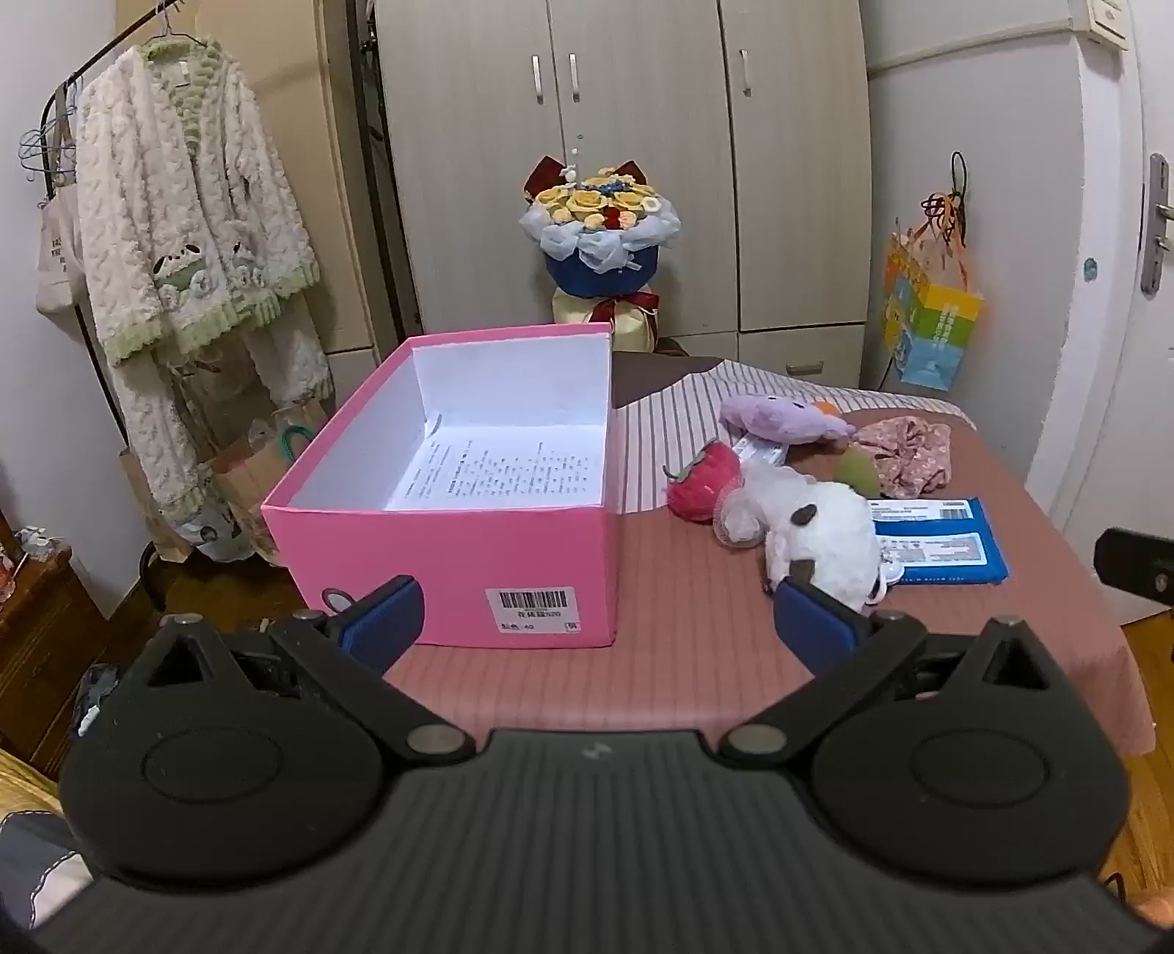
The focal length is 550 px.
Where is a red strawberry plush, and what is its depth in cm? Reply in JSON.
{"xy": [709, 481], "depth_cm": 40.5}
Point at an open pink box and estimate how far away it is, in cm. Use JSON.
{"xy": [447, 544], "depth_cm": 28.1}
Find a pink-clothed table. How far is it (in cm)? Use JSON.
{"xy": [698, 661], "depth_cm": 31.0}
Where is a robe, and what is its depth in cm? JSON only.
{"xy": [183, 243], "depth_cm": 74.4}
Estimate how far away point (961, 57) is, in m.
0.613
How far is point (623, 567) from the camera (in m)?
0.387
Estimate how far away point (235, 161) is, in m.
0.852
